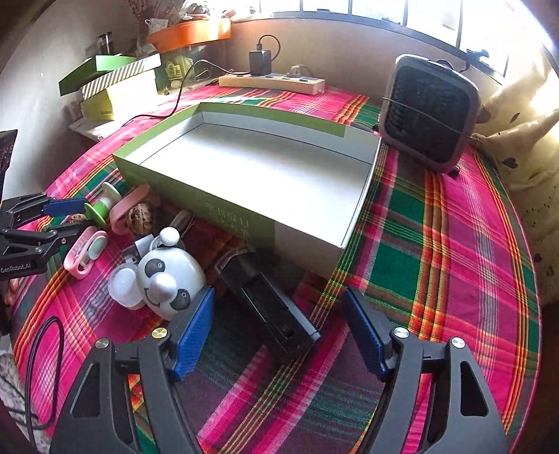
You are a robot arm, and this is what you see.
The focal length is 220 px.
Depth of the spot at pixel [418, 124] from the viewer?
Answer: 0.184 m
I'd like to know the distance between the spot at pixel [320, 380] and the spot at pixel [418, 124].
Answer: 0.261 m
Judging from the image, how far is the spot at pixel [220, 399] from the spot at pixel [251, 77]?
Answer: 0.539 m
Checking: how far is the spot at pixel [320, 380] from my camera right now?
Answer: 0.093 m
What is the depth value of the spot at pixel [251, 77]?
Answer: 0.392 m
